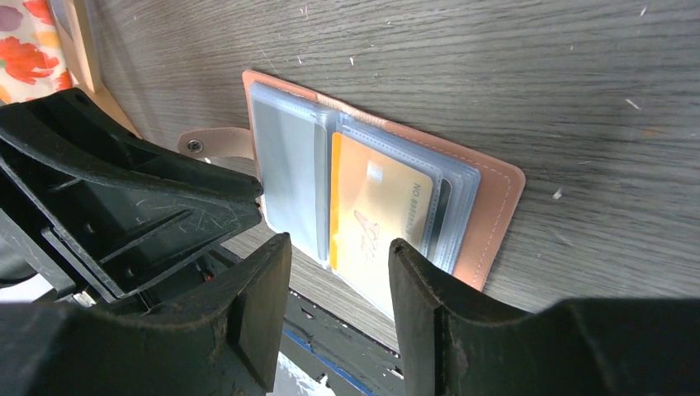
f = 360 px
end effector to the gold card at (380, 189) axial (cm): 2.1
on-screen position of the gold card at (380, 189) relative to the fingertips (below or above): above
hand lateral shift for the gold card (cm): right 1.8
